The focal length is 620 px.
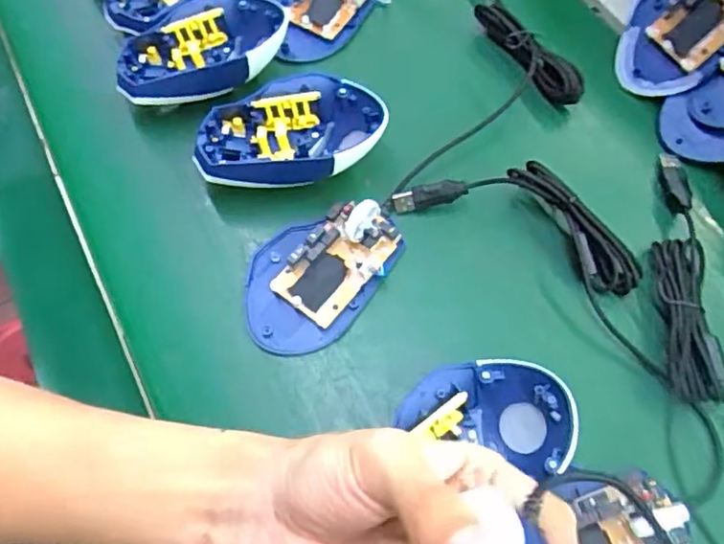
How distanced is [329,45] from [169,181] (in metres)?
0.155

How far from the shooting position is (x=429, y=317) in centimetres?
38.3

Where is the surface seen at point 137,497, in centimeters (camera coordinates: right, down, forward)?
(-9.3, 9.3, 25.6)

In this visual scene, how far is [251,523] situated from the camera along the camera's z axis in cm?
24.3

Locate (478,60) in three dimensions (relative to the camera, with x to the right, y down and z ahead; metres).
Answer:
(0.084, -0.152, 0.448)

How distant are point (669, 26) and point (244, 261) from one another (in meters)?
0.319

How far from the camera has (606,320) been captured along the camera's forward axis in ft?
1.215

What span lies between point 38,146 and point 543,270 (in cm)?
35.4

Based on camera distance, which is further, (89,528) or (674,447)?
(674,447)

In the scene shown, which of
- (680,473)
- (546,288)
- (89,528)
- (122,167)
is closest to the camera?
(89,528)

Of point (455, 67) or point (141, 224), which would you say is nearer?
point (141, 224)

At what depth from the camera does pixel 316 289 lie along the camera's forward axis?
0.371 m

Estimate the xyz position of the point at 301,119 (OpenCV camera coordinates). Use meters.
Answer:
(-0.040, -0.101, 0.412)

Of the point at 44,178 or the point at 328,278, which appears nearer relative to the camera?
the point at 328,278

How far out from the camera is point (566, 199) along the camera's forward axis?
1.210 feet

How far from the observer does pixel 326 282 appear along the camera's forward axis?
0.374 metres

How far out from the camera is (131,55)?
0.431 metres

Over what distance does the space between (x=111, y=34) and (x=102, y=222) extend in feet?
0.529

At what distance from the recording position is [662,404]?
1.144ft

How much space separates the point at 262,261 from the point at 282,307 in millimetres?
33

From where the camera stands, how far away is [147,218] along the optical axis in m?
0.410

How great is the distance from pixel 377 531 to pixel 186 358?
178 millimetres

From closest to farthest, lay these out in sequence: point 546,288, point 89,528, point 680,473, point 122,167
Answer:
point 89,528 → point 680,473 → point 546,288 → point 122,167
